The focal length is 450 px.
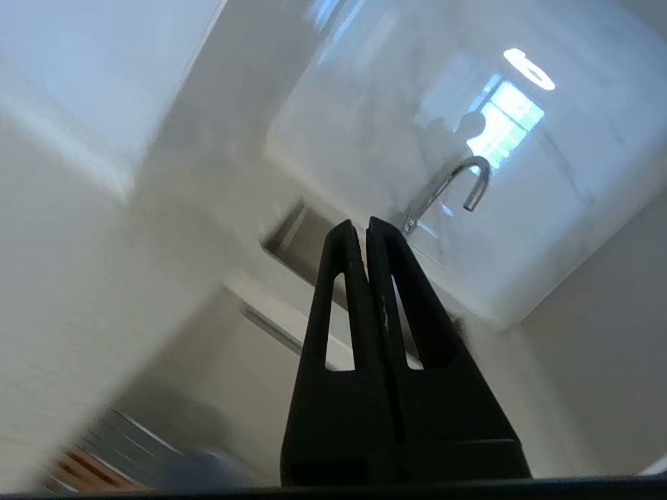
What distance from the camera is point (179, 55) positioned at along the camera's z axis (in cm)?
49.0

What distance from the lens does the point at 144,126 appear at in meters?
0.53

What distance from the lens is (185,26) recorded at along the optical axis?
0.48 m

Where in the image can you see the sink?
(296, 242)

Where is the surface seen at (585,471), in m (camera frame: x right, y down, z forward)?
(0.396, 0.349, 0.712)

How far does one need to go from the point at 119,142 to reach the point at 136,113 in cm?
4.5

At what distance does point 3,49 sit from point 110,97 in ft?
0.45

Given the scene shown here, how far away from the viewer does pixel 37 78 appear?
52.7 centimetres

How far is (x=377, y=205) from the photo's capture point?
3.736ft

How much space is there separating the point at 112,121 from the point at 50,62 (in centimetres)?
9.3

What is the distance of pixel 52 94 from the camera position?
0.53 metres

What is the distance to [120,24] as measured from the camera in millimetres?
485

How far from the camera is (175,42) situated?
1.590 feet

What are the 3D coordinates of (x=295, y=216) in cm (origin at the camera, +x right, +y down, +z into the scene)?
(-7.4, -6.4, 86.6)
